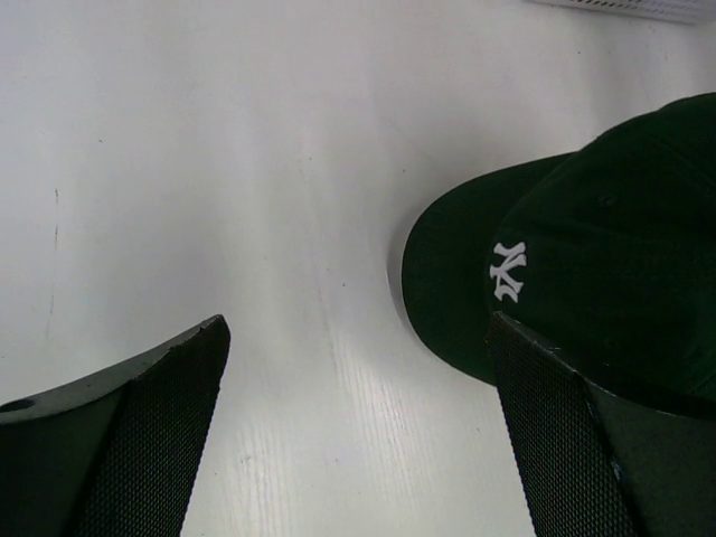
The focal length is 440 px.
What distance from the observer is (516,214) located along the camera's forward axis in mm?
242

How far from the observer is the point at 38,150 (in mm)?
283

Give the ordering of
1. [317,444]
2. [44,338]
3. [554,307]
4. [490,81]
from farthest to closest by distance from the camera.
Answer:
1. [490,81]
2. [317,444]
3. [44,338]
4. [554,307]

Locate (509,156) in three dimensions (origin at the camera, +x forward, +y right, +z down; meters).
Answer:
(0.401, 0.141, -0.102)

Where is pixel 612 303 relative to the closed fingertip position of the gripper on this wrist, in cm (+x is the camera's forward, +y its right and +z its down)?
(3.7, 11.2, -0.1)

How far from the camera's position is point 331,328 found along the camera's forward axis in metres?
0.324

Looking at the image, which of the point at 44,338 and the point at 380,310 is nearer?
the point at 44,338

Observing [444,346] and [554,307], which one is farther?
[444,346]

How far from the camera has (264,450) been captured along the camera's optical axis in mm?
295

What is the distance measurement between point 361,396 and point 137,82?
10.96 inches

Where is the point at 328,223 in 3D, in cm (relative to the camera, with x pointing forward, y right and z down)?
(33.6, -2.2, -3.3)

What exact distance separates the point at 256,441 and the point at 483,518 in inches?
7.52

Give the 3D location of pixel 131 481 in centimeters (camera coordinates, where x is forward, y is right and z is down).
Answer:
(8.7, -4.6, 4.4)

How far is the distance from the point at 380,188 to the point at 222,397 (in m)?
0.198

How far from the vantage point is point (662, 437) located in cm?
6.2

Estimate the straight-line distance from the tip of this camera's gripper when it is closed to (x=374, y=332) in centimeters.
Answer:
18.7

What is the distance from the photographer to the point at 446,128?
385 millimetres

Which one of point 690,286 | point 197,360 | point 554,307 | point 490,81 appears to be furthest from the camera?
point 490,81

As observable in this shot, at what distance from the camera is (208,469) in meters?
0.282

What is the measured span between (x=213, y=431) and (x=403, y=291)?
0.532 ft

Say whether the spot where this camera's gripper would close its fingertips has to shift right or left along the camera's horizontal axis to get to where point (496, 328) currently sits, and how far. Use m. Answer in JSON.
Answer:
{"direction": "right", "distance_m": 0.047}

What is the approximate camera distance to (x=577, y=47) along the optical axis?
0.453 meters

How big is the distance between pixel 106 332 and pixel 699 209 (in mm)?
323

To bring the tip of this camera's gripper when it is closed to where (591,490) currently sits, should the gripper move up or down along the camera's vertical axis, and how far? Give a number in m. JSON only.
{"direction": "down", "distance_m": 0.025}

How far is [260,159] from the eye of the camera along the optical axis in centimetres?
32.8

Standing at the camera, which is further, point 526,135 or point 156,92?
point 526,135

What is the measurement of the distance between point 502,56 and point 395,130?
149 millimetres
